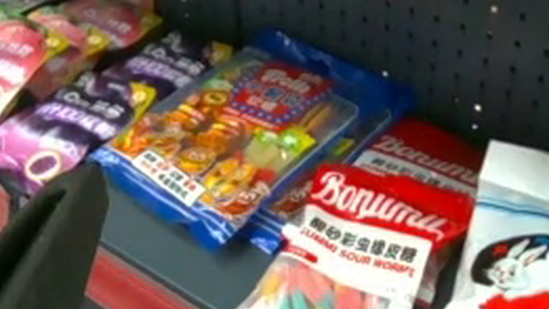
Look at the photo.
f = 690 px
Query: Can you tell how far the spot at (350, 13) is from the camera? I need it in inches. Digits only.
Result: 25.9
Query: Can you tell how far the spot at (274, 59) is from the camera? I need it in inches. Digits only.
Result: 26.9
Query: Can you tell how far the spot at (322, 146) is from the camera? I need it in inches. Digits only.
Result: 23.2
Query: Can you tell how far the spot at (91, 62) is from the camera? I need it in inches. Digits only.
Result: 29.8
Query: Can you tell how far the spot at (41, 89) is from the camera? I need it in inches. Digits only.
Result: 28.1
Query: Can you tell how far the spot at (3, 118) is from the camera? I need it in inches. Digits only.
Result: 27.2
